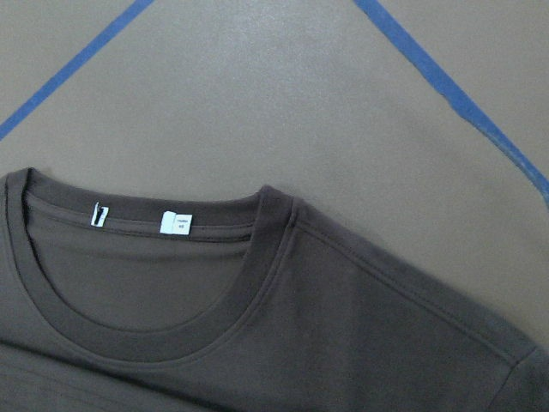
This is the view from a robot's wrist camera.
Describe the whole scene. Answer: A dark, round-necked shirt lies on a plain greyish-brown surface, with small white tags inside its neckline. Strips of blue tape run diagonally across the surface in the upper left and upper right.
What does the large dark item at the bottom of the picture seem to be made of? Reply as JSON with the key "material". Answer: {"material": "fabric"}
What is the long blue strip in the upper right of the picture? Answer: A strip of blue tape
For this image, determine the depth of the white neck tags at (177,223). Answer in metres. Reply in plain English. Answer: Measured from the camera, the white neck tags at (177,223) are 0.244 m away.
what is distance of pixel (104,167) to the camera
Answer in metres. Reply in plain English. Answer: The range from the camera to pixel (104,167) is 0.263 m.
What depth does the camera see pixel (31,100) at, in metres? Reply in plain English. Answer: The depth at pixel (31,100) is 0.286 m.
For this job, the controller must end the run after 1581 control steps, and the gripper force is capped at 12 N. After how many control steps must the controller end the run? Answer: 1581 control steps
